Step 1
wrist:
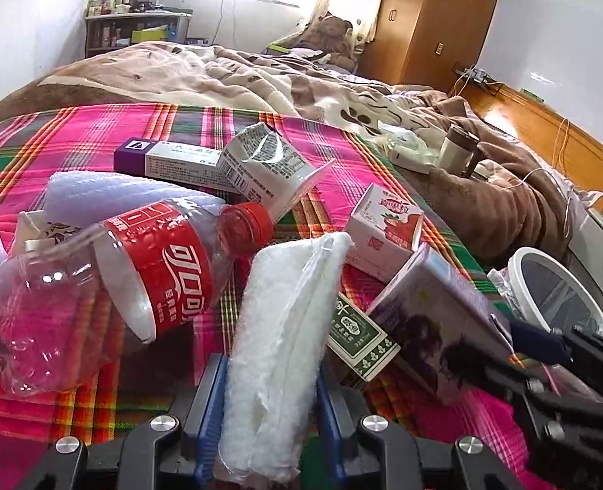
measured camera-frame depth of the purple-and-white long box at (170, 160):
23.7 cm
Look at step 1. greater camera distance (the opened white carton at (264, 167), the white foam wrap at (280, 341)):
the opened white carton
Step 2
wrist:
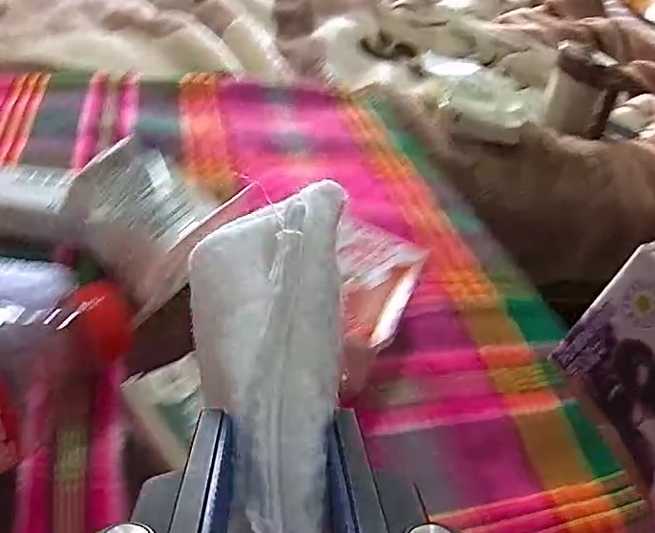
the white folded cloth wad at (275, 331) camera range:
11.7 cm
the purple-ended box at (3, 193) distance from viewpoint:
26.7 cm
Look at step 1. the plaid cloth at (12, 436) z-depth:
7.7 cm
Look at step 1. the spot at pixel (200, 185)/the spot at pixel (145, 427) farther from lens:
the spot at pixel (200, 185)
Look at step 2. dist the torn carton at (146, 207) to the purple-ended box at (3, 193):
10.0 cm
